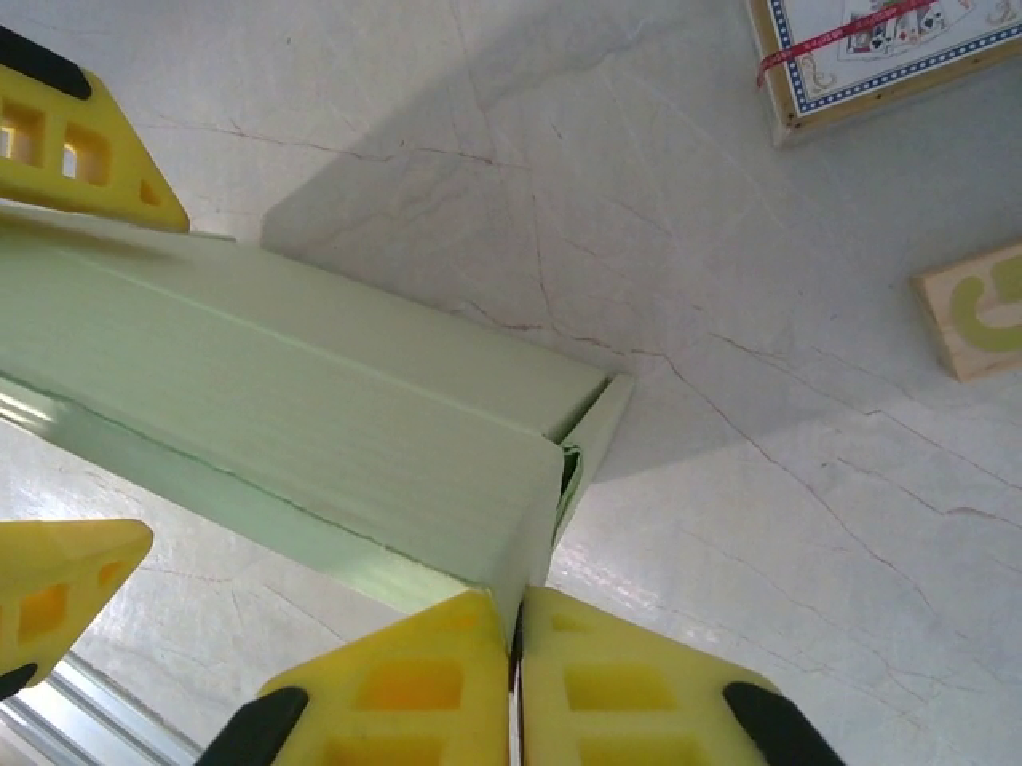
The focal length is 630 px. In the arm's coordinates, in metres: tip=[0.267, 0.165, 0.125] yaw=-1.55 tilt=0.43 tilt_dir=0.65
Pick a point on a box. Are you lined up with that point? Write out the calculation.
Box: pixel (942, 40)
Spot straight below the gripper: (606, 453)
Offset right in the image ~ 0.081 m
Offset up in the image ~ 0.107 m
Image right, in the arm's axes = (cos(yaw), sin(yaw)) = (cos(-1.55), sin(-1.55)) = (0.021, -1.000)
Image up, in the arm's axes = (-sin(yaw), cos(yaw)) = (1.000, 0.021)
Move = offset right * image right + offset up * image up = 0.081 * (0.021, -1.000) + 0.107 * (1.000, 0.021) = (0.109, -0.079) m
Goal = tip + move = (0.267, 0.165) + (0.109, -0.079) = (0.376, 0.086) m
Length of the move = sqrt(0.109**2 + (-0.079)**2) = 0.135 m
Lined up (within 0.02 m)? 0.135 >= 0.02, so no
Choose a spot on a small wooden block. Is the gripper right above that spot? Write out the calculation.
Small wooden block: pixel (970, 299)
Spot straight below the gripper: (606, 453)
Offset right in the image ~ 0.093 m
Offset up in the image ~ 0.047 m
Image right, in the arm's axes = (cos(yaw), sin(yaw)) = (cos(-1.55), sin(-1.55)) = (0.021, -1.000)
Image up, in the arm's axes = (-sin(yaw), cos(yaw)) = (1.000, 0.021)
Move = offset right * image right + offset up * image up = 0.093 * (0.021, -1.000) + 0.047 * (1.000, 0.021) = (0.049, -0.092) m
Goal = tip + move = (0.267, 0.165) + (0.049, -0.092) = (0.316, 0.073) m
Length of the move = sqrt(0.049**2 + (-0.092)**2) = 0.104 m
Lined up (within 0.02 m)? 0.104 >= 0.02, so no
